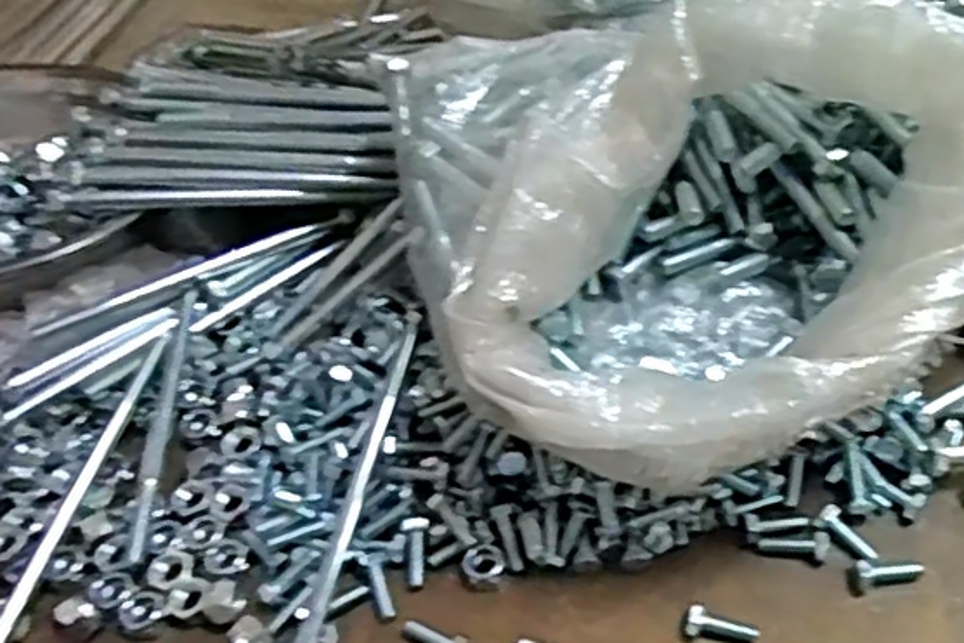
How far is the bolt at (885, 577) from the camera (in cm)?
42.7
